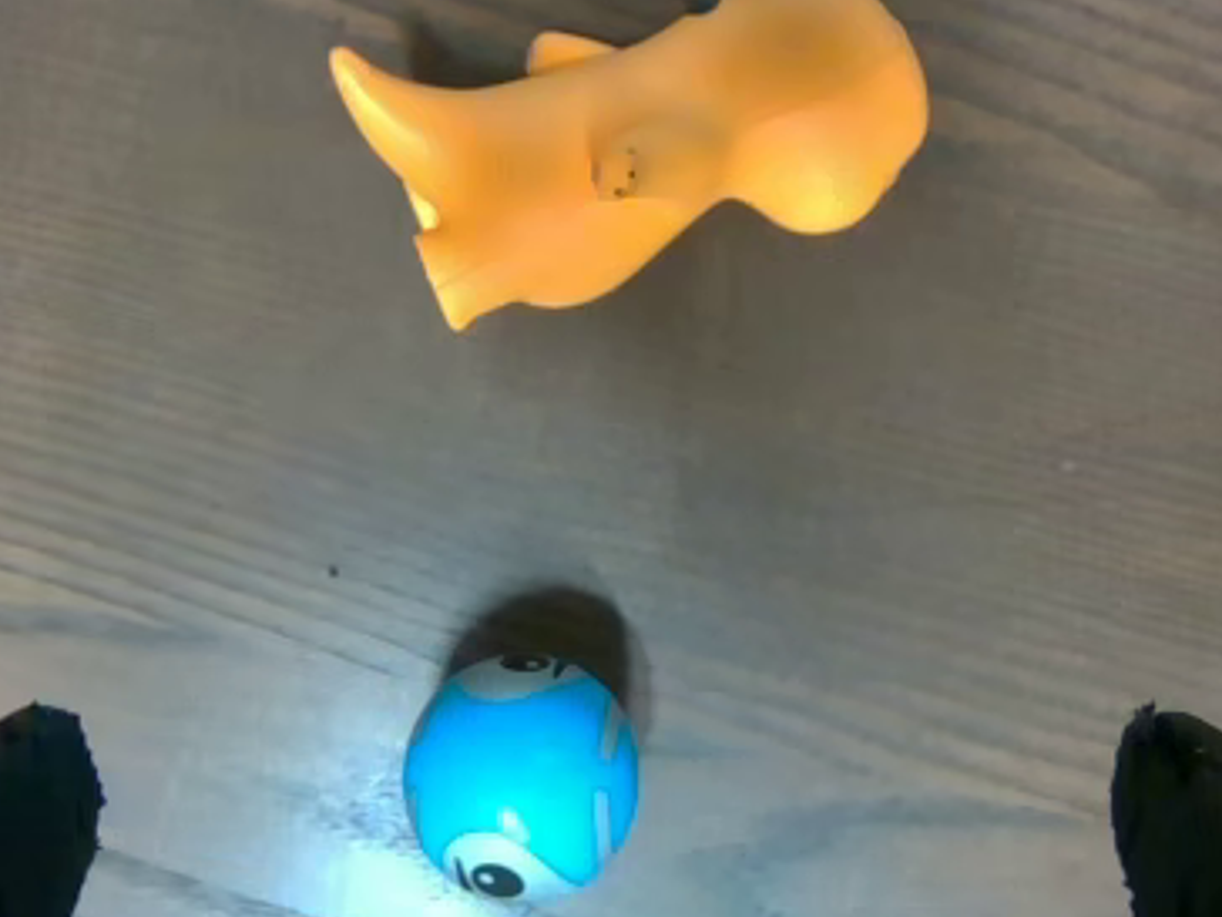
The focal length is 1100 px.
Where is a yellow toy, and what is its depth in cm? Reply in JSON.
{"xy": [760, 109], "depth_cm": 26.3}
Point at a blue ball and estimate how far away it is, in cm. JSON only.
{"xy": [522, 754], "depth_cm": 25.3}
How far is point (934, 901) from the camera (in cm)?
30.7
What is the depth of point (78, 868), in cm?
9.5
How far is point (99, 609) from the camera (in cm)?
30.8
